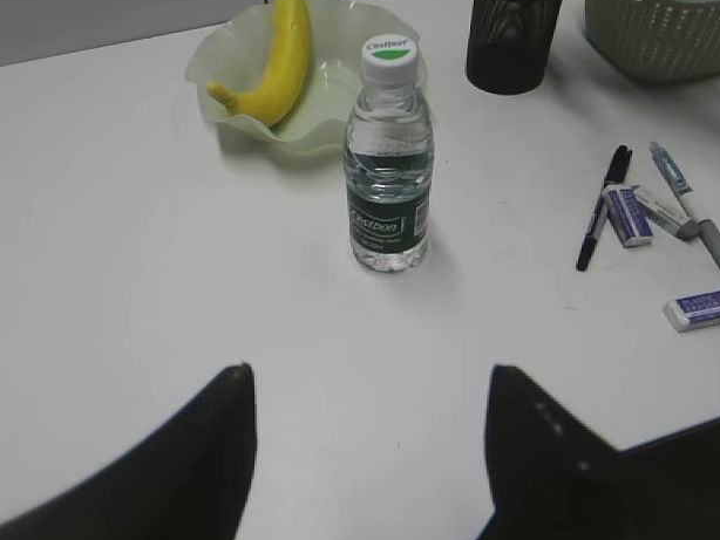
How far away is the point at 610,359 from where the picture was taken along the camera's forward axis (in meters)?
0.38

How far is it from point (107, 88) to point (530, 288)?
459 millimetres

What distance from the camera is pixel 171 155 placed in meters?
0.52

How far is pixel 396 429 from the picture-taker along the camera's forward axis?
1.180 ft

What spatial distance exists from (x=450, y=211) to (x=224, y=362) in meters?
0.21

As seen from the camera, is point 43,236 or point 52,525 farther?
point 43,236

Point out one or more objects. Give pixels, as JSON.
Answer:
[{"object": "water bottle", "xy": [387, 168]}]

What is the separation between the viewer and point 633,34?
0.52 meters

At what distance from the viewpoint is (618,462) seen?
3.26 inches

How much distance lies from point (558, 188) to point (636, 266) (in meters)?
0.09

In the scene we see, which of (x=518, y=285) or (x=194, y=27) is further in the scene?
(x=194, y=27)

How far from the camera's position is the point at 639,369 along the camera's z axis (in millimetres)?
378

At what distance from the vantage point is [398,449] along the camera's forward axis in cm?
35.2

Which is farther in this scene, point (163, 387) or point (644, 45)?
point (644, 45)

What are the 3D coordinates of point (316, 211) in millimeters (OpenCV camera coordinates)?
(-36, -48, 470)

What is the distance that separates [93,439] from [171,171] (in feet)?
0.78

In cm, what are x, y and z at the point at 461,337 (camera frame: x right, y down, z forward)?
(6.9, 4.6, 39.6)

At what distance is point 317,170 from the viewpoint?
49.9 cm
